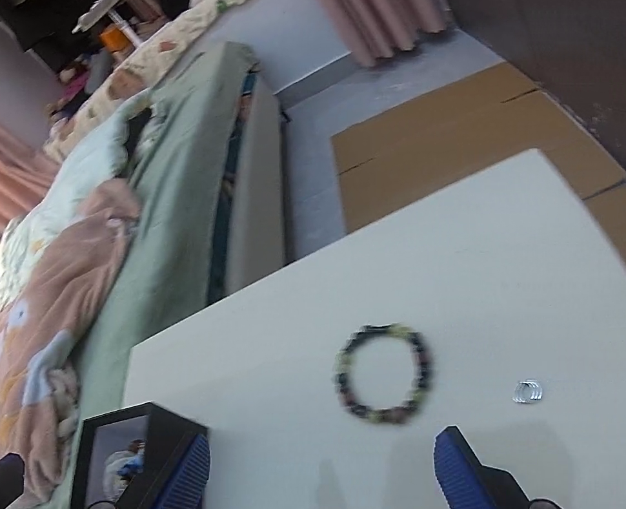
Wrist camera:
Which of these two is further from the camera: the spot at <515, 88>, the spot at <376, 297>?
the spot at <515, 88>
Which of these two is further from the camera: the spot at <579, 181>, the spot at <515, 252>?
the spot at <579, 181>
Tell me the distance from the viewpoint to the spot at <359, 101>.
57 inches
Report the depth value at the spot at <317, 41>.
60 inches
